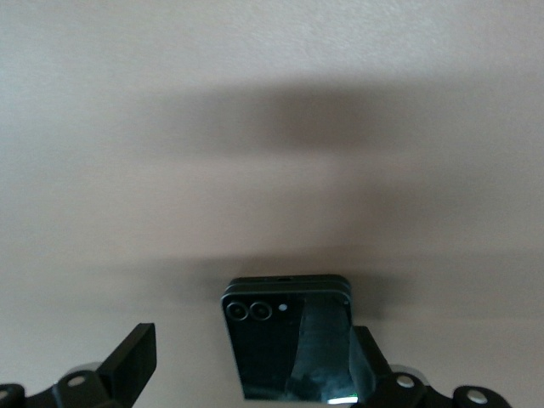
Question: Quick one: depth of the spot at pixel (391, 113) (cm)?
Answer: 14.3 centimetres

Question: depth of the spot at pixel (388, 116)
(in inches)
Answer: 5.7 inches

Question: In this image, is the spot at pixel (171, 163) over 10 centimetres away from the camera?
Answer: Yes

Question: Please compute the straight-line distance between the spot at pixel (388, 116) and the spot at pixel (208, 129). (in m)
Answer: 0.083 metres

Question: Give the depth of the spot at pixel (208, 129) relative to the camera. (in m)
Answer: 0.159 metres

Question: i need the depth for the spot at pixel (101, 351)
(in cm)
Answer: 23.4 centimetres

